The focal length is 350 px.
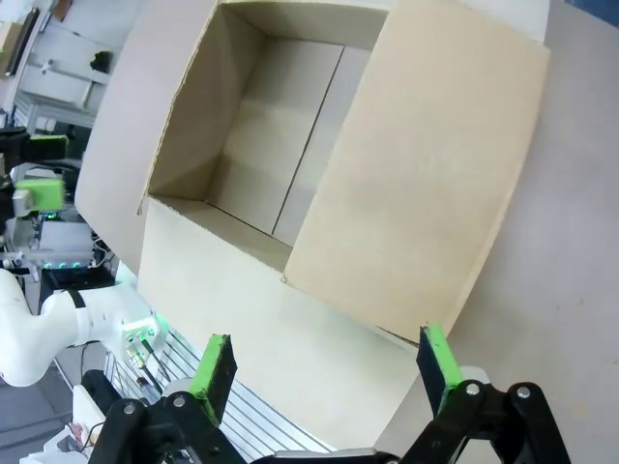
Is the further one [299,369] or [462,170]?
[299,369]

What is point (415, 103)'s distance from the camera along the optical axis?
21.1 centimetres

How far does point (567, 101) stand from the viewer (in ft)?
0.865

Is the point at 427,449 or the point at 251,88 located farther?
the point at 251,88

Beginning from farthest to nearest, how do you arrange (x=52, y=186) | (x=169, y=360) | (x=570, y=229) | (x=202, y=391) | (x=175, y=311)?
(x=169, y=360) → (x=175, y=311) → (x=570, y=229) → (x=52, y=186) → (x=202, y=391)

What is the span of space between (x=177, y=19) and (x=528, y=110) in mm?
603

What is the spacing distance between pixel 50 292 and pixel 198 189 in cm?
180.3

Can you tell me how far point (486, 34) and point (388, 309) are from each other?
0.673 feet

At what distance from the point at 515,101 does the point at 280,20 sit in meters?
0.275

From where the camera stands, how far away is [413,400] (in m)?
0.337

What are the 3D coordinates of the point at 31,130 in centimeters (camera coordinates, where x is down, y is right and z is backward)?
(-60.7, -156.7, -142.5)

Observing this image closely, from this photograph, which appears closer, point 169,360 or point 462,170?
point 462,170

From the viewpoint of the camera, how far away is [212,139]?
422mm

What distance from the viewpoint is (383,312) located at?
233mm

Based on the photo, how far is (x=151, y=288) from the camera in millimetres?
404

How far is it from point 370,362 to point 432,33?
245mm

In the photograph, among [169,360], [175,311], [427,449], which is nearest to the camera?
[427,449]

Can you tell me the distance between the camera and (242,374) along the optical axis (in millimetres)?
330

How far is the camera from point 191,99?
14.00 inches

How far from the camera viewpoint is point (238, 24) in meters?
0.358

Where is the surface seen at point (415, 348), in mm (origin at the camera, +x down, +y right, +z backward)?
(78, 73, -237)

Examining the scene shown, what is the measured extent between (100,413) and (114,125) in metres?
0.713

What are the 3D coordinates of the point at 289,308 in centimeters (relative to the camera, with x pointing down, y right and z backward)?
(5.9, -2.1, -29.2)
